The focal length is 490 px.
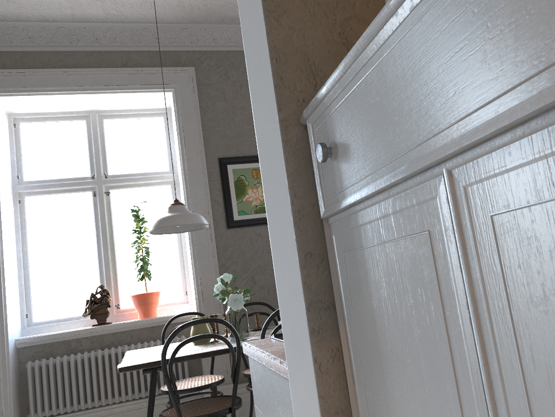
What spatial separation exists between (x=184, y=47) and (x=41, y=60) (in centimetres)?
115

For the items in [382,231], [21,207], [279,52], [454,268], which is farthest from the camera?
[21,207]

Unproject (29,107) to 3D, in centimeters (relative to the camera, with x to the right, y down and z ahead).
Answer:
(-207, -84, 421)

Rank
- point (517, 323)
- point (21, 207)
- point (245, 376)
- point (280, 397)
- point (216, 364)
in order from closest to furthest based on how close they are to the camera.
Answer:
1. point (517, 323)
2. point (280, 397)
3. point (245, 376)
4. point (216, 364)
5. point (21, 207)

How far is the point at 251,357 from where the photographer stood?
1487 millimetres

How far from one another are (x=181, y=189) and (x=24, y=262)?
54.8 inches

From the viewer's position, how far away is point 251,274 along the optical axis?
4142 mm

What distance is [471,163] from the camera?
0.40 metres

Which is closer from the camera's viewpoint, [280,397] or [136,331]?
[280,397]

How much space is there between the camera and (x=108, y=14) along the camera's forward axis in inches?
156

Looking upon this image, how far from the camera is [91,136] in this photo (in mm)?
4432

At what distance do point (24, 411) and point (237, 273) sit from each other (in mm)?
1882

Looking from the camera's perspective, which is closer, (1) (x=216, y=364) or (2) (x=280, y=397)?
(2) (x=280, y=397)

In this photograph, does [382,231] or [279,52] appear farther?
[279,52]

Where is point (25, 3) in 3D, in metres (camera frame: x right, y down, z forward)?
(-1.84, -1.50, 3.69)

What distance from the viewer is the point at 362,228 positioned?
63cm

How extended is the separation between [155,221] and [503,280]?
111 inches

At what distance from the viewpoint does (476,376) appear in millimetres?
422

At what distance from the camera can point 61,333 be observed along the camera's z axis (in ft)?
12.7

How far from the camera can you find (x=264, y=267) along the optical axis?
4176 millimetres

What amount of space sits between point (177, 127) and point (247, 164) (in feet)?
2.19

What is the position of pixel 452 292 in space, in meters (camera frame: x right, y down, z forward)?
(0.16, 0.08, 0.45)

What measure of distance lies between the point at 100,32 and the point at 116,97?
1.76ft
